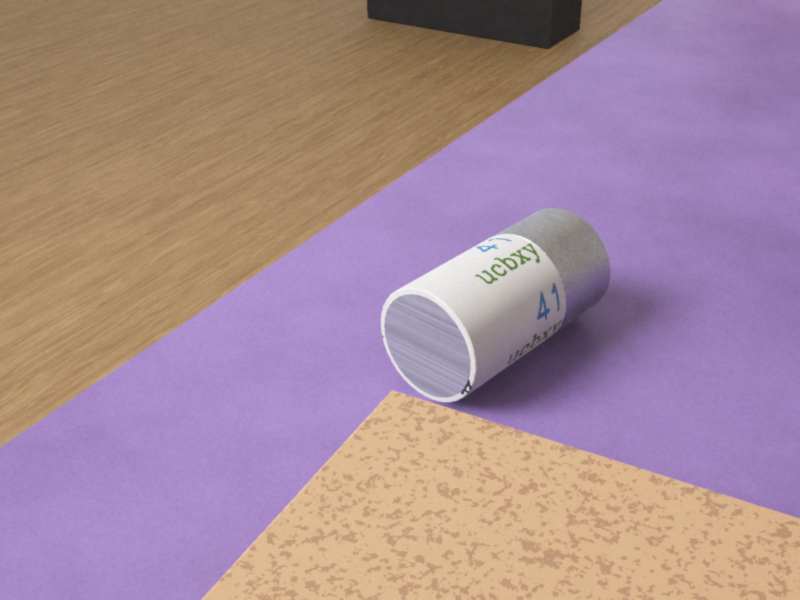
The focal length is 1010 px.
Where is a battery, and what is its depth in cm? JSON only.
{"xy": [494, 303], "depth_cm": 20.6}
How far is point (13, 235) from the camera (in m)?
1.785
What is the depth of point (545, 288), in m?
0.215
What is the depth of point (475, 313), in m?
0.202
